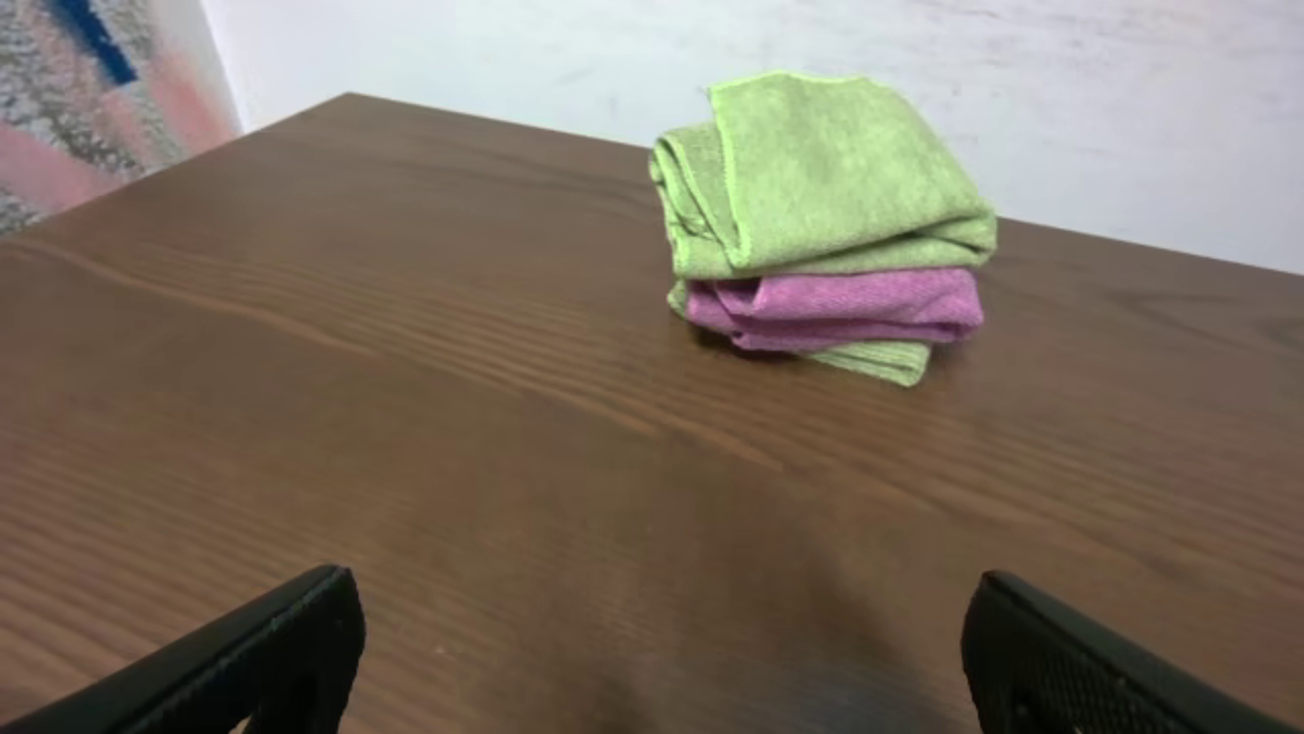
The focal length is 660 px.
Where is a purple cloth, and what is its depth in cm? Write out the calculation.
Position in the image: (781, 312)
Opposite edges: (689, 318), (978, 305)
Size in the image = √((978 - 689)² + (318 - 305)²) = 289 px
Actual size ≈ 14.8 cm
Distance = focal length × actual size / size in the image = 660 × 14.8 / 289 = 33.8 cm
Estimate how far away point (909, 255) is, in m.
0.324
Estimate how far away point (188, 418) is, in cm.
31.9
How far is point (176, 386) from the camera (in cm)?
33.5
